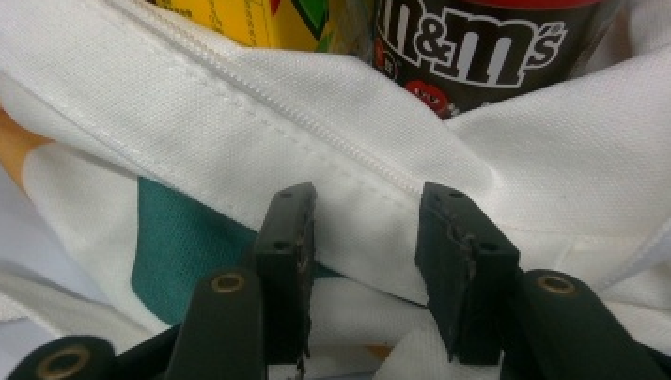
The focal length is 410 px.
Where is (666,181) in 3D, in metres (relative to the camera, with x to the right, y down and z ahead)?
(0.075, -0.002, 0.094)

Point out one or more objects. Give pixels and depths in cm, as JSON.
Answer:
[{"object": "white cloth", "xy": [162, 96], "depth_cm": 9.8}]

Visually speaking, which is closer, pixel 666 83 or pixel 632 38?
pixel 666 83

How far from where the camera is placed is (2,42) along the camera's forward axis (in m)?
0.099

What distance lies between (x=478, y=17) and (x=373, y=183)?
0.047 m

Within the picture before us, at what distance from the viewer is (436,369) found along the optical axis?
0.255ft

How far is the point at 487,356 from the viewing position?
0.235 ft

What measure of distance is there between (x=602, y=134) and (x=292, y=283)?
0.084 meters

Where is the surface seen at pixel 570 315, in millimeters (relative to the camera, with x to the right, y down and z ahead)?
(33, 18, 57)

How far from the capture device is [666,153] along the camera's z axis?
95 mm

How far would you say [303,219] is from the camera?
0.078m

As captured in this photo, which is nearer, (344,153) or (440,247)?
(440,247)

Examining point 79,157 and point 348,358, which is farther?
point 79,157

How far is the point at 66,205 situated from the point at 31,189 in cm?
1.4

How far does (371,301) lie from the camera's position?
0.344ft

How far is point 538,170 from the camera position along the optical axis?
0.360ft

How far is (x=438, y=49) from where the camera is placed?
0.109m

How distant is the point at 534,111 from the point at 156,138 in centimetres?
9.6
